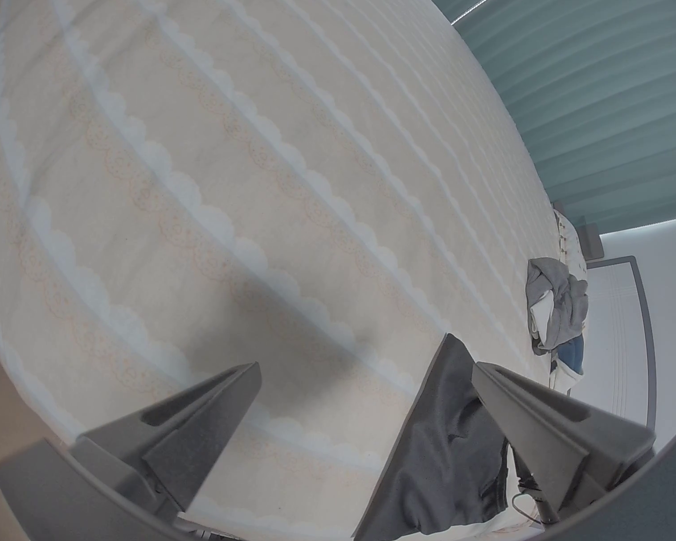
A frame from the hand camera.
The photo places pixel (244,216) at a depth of 143 mm.
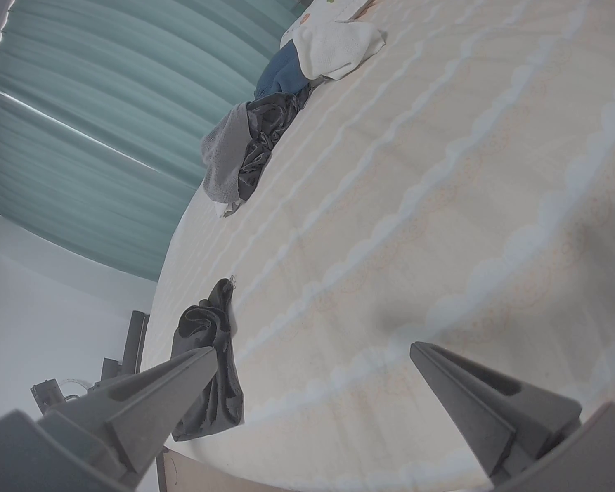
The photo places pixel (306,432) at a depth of 138 mm.
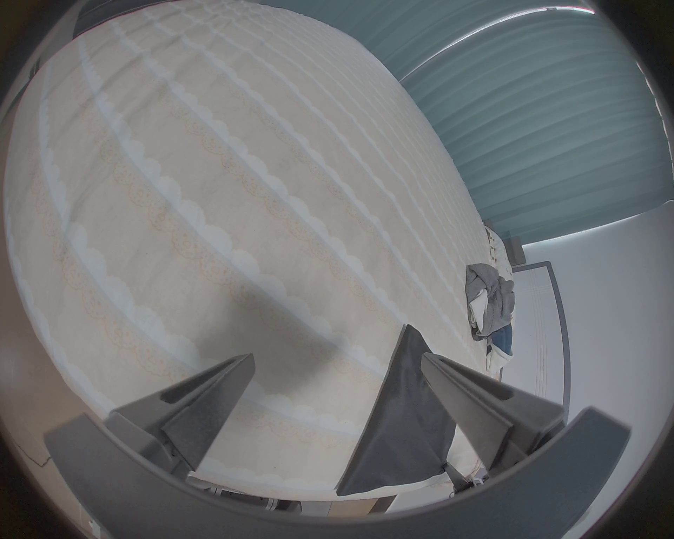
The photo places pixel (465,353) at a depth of 400 mm.
